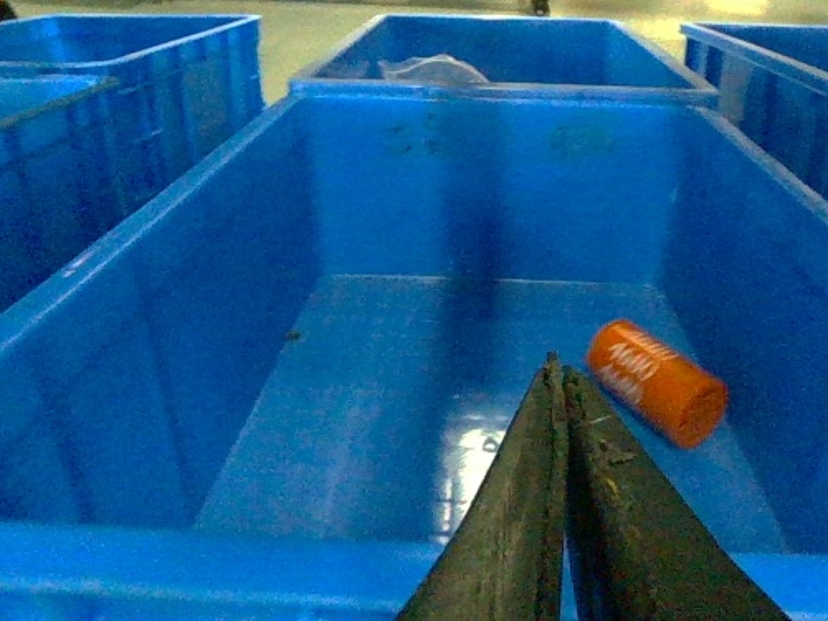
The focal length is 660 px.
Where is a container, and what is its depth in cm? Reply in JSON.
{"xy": [800, 88], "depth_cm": 61.3}
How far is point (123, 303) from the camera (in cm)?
25.9
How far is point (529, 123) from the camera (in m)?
0.518
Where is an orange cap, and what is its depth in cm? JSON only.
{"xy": [653, 380], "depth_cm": 39.1}
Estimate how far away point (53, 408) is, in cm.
21.8
